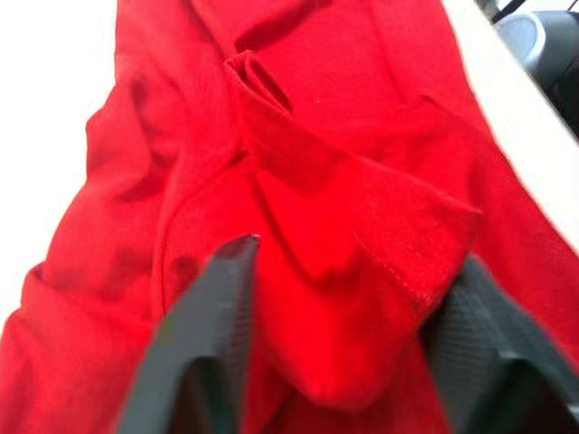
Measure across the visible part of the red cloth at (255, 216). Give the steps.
True size ≈ 17.2 cm
Endpoints: (64, 216), (543, 216)
Size in pixels = 543 - 64 = 479 px
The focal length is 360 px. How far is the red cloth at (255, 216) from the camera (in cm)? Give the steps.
Depth = focal length × true size / size in pixels = 360 × 17.2 / 479 = 12.9 cm
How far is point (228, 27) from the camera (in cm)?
17.2
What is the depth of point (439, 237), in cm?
6.7
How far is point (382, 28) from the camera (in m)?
0.174
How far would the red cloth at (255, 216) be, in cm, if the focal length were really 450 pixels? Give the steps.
Depth = focal length × true size / size in pixels = 450 × 17.2 / 479 = 16.2 cm
